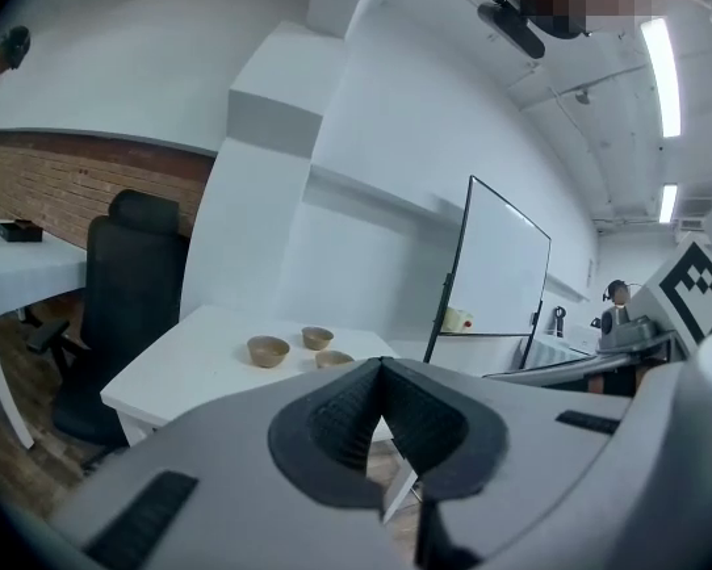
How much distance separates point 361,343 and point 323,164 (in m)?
0.81

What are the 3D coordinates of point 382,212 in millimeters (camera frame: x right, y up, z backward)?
(152, 420, -1084)

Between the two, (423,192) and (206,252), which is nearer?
(206,252)

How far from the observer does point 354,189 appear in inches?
39.35

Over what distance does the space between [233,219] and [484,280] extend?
1.29 meters

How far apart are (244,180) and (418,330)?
1.29m

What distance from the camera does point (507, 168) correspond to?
3.865 ft

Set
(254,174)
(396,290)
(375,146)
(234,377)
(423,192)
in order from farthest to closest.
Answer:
(396,290) → (423,192) → (375,146) → (254,174) → (234,377)

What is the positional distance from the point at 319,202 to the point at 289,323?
0.61m

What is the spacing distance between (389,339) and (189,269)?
111.7 cm

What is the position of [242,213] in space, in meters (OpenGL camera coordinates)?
(-0.467, 0.280, -0.725)

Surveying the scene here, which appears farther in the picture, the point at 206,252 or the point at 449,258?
the point at 449,258

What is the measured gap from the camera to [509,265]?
3.531 ft

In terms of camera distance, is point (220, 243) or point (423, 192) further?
point (423, 192)

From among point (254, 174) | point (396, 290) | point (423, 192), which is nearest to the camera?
point (254, 174)

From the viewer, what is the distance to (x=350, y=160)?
837 millimetres

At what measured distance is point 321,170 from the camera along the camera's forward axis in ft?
2.75

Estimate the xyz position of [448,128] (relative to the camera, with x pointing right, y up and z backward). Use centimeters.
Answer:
(58.6, 100.7, -96.3)

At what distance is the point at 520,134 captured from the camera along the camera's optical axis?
119.8cm

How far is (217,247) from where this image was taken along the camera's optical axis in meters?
0.72

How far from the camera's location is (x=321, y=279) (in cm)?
105.0

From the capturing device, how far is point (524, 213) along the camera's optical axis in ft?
4.30

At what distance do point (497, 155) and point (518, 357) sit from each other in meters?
2.18
